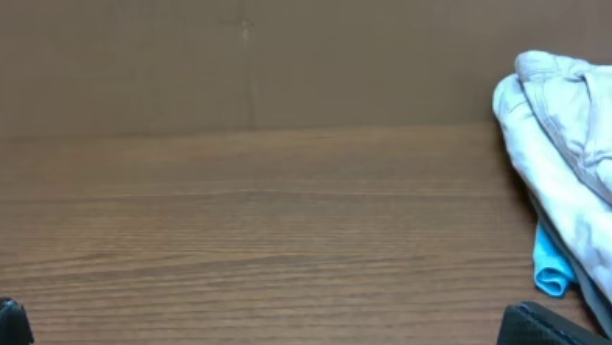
Find the distance between the spot at pixel column 8, row 238 and the spot at pixel column 443, row 61. Use centimeters. Answer in a sentence. The spot at pixel column 8, row 238 and the spot at pixel column 443, row 61 sit about 49.6 centimetres from each other.
Okay, how far behind the spot at pixel column 417, row 171 does the spot at pixel column 289, row 129 sit (centimeters)? Answer in a sentence. Compared with the spot at pixel column 417, row 171, the spot at pixel column 289, row 129 is farther from the lens by 11.7 centimetres.
Report the point-to-point distance between the spot at pixel column 289, row 129 and the spot at pixel column 417, row 171. Use centimeters. Answer in a sentence. The spot at pixel column 417, row 171 lies at a distance from the spot at pixel column 289, row 129 of about 18.4 centimetres.
Is the spot at pixel column 443, row 61 or is the spot at pixel column 291, row 322 the farther one from the camera? Answer in a sentence. When the spot at pixel column 443, row 61 and the spot at pixel column 291, row 322 are compared by camera distance, the farther is the spot at pixel column 443, row 61.
